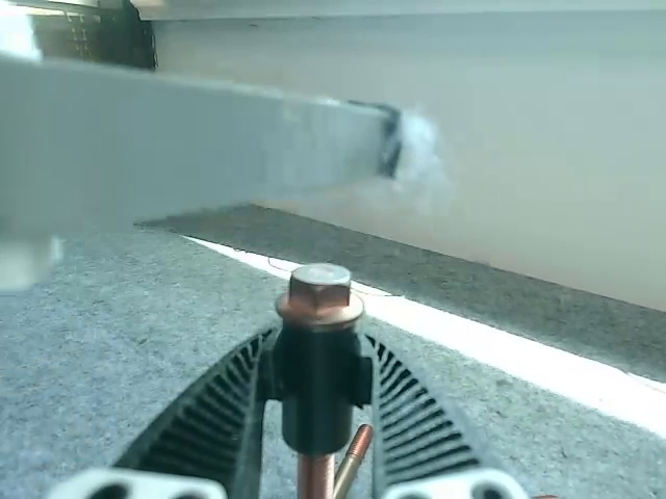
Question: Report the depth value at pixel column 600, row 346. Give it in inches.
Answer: Depth: 14.7 in.

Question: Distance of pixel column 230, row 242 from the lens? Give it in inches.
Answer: About 22.2 in from the camera.

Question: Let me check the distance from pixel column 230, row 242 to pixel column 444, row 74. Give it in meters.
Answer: Around 0.304 m.

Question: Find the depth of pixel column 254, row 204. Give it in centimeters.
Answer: Estimated at 69.1 cm.

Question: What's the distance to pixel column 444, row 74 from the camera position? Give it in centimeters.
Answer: Roughly 46.3 cm.

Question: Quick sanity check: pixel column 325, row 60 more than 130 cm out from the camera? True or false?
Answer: false

